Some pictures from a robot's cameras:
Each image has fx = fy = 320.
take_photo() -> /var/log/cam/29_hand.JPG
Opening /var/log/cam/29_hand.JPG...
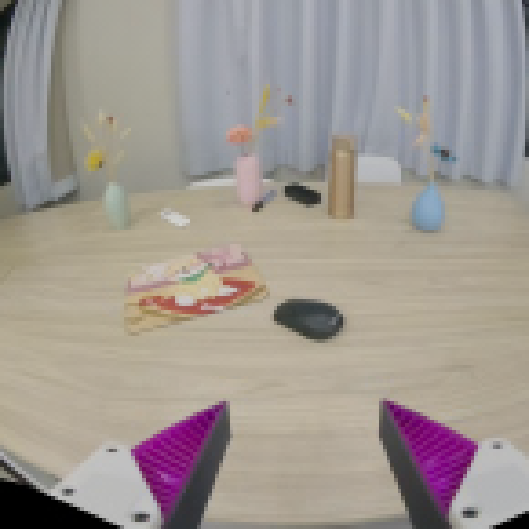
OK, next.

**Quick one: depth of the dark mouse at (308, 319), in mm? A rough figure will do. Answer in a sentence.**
The dark mouse at (308, 319) lies at roughly 454 mm from the camera.

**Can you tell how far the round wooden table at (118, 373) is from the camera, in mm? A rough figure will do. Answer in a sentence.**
The round wooden table at (118, 373) lies at roughly 414 mm from the camera.

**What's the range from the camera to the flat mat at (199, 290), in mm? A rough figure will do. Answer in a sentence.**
The camera sees the flat mat at (199, 290) at a depth of 574 mm.

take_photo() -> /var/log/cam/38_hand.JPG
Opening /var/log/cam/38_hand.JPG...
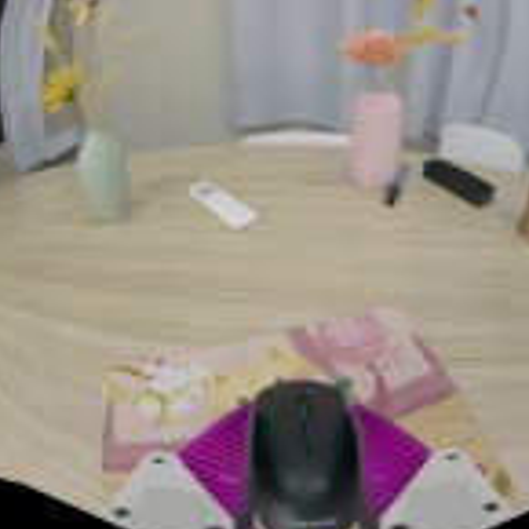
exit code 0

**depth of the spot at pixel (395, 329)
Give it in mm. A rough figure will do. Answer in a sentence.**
The spot at pixel (395, 329) lies at roughly 241 mm from the camera.

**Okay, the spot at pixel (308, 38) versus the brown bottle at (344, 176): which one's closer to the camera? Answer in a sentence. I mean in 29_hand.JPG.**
Between the spot at pixel (308, 38) and the brown bottle at (344, 176), the one closer to the camera is the brown bottle at (344, 176).

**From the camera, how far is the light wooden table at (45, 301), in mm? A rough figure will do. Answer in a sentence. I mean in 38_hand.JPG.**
The camera depth at the light wooden table at (45, 301) is 309 mm.

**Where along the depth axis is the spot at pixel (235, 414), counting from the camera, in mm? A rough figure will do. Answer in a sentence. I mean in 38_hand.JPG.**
Seen from the camera, the spot at pixel (235, 414) lies at a depth of 134 mm.

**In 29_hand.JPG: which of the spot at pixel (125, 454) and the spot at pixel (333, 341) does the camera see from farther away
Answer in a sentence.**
Between the spot at pixel (125, 454) and the spot at pixel (333, 341), the more distant from the lens is the spot at pixel (333, 341).

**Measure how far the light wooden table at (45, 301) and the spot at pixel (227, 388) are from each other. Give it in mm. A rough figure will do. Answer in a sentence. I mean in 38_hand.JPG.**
distance from the light wooden table at (45, 301) to the spot at pixel (227, 388) is roughly 258 mm

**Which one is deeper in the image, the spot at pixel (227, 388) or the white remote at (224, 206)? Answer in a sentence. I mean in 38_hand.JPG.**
When the white remote at (224, 206) and the spot at pixel (227, 388) are compared by camera distance, the farther is the white remote at (224, 206).

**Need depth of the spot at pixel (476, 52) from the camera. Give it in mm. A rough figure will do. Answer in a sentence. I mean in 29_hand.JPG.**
The photo places the spot at pixel (476, 52) at a depth of 1001 mm.

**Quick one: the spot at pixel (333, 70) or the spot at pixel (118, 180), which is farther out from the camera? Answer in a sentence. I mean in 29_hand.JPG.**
Measured from the camera, the farther of the spot at pixel (118, 180) and the spot at pixel (333, 70) is the spot at pixel (118, 180).

